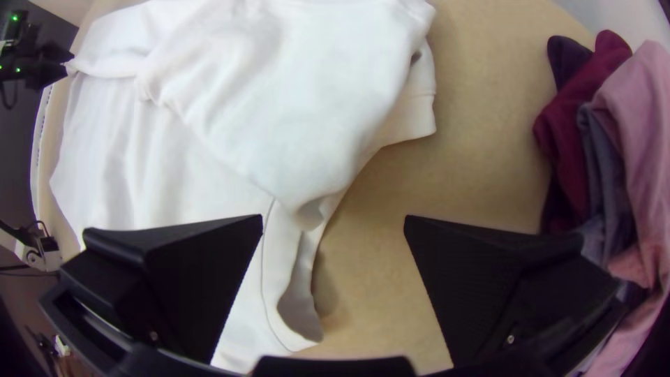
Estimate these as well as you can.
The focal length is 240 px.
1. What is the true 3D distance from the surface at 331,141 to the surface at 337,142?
3 millimetres.
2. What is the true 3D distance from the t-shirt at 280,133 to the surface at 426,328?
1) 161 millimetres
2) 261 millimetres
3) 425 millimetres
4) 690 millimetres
1
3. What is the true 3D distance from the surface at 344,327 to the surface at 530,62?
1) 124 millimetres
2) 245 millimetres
2
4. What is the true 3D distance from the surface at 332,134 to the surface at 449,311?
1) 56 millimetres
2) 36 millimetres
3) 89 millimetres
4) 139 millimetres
3
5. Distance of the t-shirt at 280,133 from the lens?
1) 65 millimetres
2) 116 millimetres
2
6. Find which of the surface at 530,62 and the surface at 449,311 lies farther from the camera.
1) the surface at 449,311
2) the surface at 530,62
2
